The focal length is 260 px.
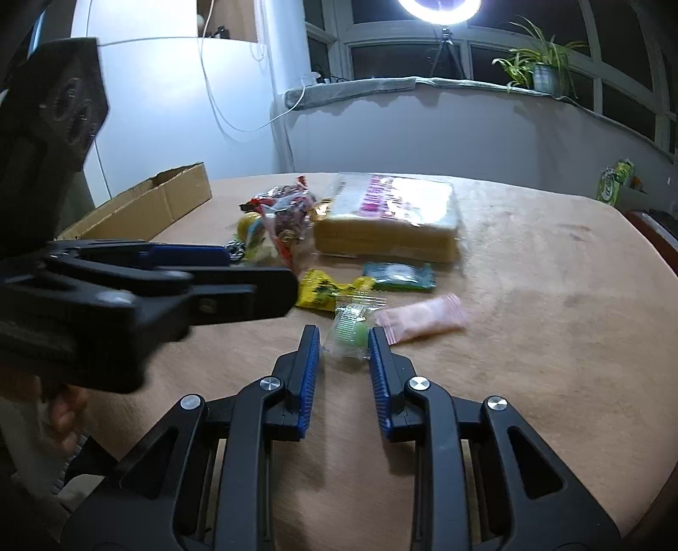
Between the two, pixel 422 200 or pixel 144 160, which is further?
pixel 144 160

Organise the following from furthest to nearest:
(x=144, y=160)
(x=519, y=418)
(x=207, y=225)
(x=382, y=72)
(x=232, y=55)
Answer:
1. (x=382, y=72)
2. (x=232, y=55)
3. (x=144, y=160)
4. (x=207, y=225)
5. (x=519, y=418)

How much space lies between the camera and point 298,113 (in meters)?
0.748

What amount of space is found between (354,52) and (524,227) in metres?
1.544

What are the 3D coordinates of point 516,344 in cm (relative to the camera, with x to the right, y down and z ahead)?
(9.4, 4.0, 11.1)

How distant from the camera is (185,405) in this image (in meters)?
0.060

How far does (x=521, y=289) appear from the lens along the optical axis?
144mm

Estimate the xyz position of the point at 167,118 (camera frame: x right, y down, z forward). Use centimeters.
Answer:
(-37.2, -32.5, 40.6)

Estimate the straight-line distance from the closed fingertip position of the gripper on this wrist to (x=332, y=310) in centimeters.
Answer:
2.4

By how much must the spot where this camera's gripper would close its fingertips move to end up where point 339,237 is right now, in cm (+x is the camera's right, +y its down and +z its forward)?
(-0.1, -5.9, 6.1)

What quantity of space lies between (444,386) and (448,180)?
316 mm

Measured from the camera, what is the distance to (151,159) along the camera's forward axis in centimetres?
40.1

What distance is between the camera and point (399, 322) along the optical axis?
13.3 cm

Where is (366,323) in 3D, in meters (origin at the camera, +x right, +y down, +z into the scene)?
(0.014, 0.028, 0.132)

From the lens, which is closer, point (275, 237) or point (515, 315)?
point (515, 315)

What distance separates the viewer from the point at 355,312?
0.138 meters

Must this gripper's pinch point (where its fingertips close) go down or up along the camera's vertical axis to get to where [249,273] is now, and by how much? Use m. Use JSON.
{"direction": "up", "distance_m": 0.035}

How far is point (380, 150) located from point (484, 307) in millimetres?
716

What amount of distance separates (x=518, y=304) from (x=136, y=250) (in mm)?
232

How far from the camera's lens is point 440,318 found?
0.432 feet

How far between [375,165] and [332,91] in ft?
0.916

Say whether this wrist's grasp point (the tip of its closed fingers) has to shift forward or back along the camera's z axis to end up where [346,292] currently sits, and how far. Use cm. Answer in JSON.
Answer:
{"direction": "forward", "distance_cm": 2.0}

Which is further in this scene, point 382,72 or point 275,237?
point 382,72

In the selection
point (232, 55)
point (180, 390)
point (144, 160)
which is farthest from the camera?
point (232, 55)

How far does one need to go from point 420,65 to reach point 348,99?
0.862 m

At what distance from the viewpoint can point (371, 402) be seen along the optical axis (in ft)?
0.333

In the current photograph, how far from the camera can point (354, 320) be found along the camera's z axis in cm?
13.3
